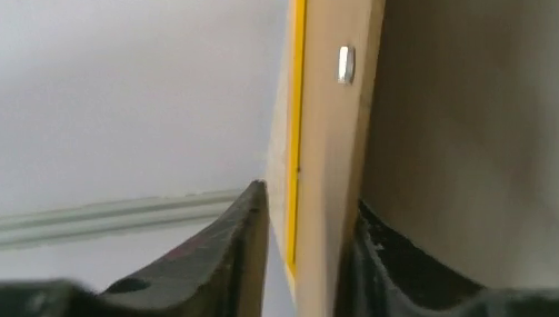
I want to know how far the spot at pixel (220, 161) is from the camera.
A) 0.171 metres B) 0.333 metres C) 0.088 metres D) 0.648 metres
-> D
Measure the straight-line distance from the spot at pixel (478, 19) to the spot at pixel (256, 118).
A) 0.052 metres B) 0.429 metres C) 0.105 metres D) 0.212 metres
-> B
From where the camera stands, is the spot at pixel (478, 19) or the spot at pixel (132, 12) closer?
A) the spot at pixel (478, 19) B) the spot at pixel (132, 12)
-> A
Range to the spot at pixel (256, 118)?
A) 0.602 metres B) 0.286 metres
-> A
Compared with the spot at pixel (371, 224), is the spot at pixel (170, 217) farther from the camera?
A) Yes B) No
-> A
